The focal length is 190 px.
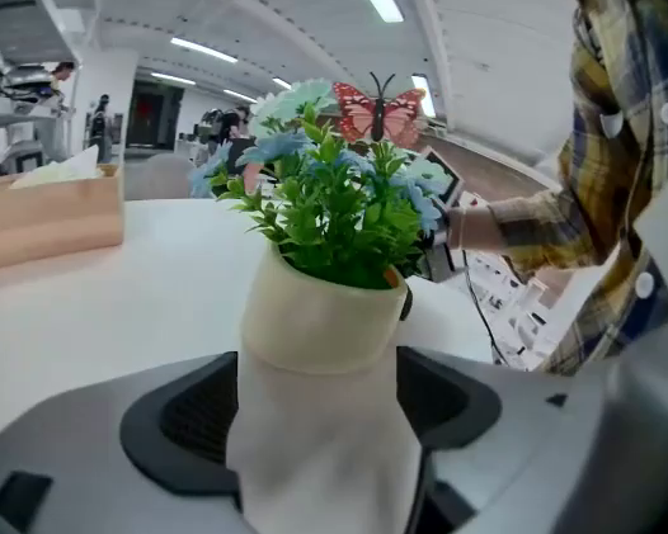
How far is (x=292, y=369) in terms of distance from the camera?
0.136m

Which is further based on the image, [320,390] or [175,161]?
[175,161]

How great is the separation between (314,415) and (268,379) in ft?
0.133

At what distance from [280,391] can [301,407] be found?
1.9cm

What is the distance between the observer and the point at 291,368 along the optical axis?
13.6cm

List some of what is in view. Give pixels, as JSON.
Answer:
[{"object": "cream flower pot", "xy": [323, 330]}]

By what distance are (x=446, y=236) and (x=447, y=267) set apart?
0.137 ft

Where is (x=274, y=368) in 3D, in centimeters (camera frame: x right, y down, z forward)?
(-4.4, 7.8, 13.3)

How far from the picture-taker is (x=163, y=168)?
64.9 cm

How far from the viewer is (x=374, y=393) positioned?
0.144 m

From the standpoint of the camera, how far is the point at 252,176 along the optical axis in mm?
2483

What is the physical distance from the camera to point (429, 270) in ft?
0.779

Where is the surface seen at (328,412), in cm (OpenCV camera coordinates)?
(-0.2, 10.3, 11.7)

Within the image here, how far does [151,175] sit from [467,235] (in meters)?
1.159

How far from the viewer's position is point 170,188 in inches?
27.58

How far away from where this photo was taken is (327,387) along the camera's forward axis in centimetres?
13.5
